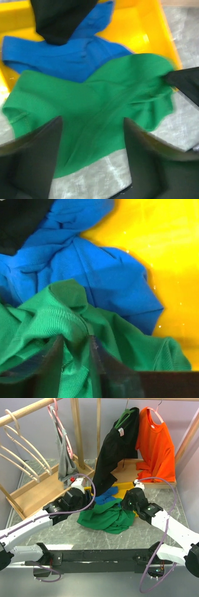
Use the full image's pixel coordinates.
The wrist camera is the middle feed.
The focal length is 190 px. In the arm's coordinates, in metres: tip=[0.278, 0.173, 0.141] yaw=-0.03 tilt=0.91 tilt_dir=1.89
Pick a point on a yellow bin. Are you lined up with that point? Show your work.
Yellow bin: at (196, 272)
Going straight down, the gripper lands at: (75, 339)
Error right in the image ≈ 0.095 m
Error up in the image ≈ 0.067 m
Image right, in the arm's axes = (cos(yaw), sin(yaw)) = (cos(-0.03), sin(-0.03)) = (1.000, -0.030)
Image up, in the arm's axes = (-sin(yaw), cos(yaw)) = (0.030, 1.000)
Move = error right × image right + error up × image up = 0.095 × (1.000, -0.030) + 0.067 × (0.030, 1.000) = (0.097, 0.064) m
Goal = tip + move = (0.278, 0.173) + (0.097, 0.064) = (0.375, 0.237) m
Length of the move = √(0.097² + 0.064²) = 0.116 m
Lined up (within 0.02 m)? 0.116 ≥ 0.02, so no
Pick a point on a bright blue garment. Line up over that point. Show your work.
Bright blue garment: at (83, 272)
Going straight down, the gripper lands at: (75, 339)
Error right in the image ≈ -0.040 m (measured parallel to the ground, though from here the point appears right of the landing spot)
Error up in the image ≈ 0.072 m
Image right, in the arm's axes = (cos(yaw), sin(yaw)) = (cos(-0.03), sin(-0.03)) = (1.000, -0.030)
Image up, in the arm's axes = (-sin(yaw), cos(yaw)) = (0.030, 1.000)
Move = error right × image right + error up × image up = -0.040 × (1.000, -0.030) + 0.072 × (0.030, 1.000) = (-0.038, 0.073) m
Goal = tip + move = (0.278, 0.173) + (-0.038, 0.073) = (0.240, 0.246) m
Length of the move = √((-0.038)² + 0.073²) = 0.082 m
Already lined up (within 0.02 m)? 0.082 ≥ 0.02, so no
